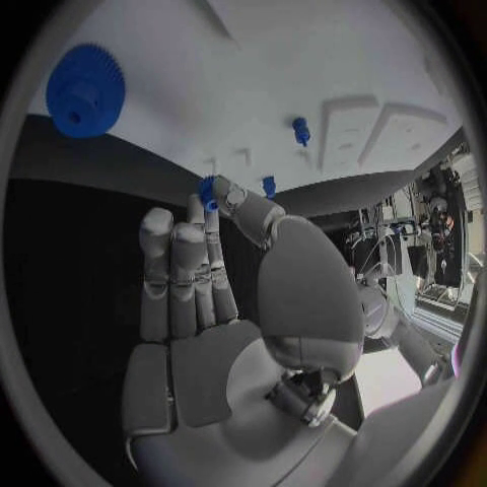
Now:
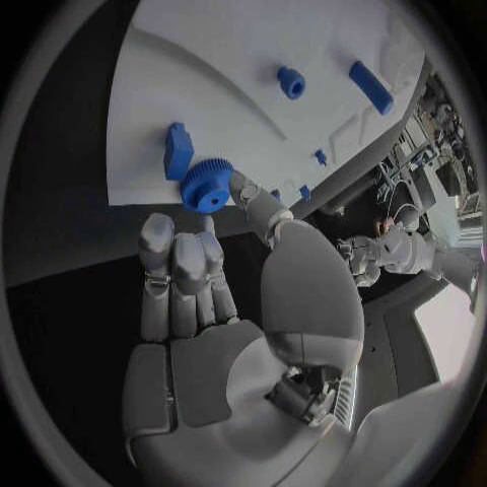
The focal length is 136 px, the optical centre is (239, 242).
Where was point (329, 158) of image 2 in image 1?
[314, 149]
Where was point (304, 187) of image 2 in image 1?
[271, 178]
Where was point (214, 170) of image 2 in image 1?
moved
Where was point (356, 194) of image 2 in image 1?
[328, 228]
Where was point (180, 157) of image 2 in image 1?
moved
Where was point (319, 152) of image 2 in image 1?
[300, 122]
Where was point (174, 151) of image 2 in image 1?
moved
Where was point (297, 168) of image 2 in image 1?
[259, 134]
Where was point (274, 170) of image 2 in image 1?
[212, 110]
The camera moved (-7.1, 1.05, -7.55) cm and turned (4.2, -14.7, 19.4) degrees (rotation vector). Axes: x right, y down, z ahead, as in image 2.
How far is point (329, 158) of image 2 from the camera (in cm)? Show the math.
Same point in image 1: (314, 149)
Lens distortion: too large to triangulate
Depth by eye ≈ 20.3 cm
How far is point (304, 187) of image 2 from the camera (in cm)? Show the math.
Same point in image 1: (271, 178)
Lens distortion: too large to triangulate
Depth by eye ≈ 26.8 cm
